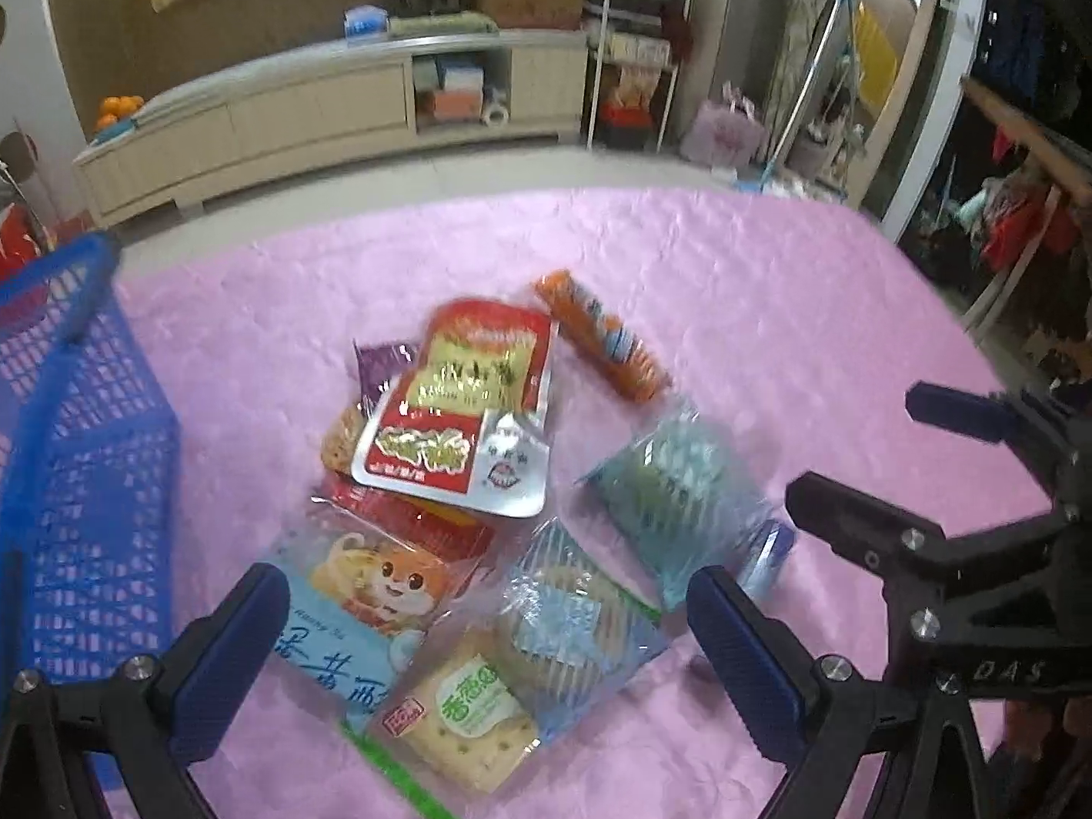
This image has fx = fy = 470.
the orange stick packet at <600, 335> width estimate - 3.1 cm
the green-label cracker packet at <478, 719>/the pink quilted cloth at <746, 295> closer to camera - The green-label cracker packet
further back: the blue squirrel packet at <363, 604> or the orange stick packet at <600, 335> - The orange stick packet
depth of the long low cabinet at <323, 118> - 113.2 cm
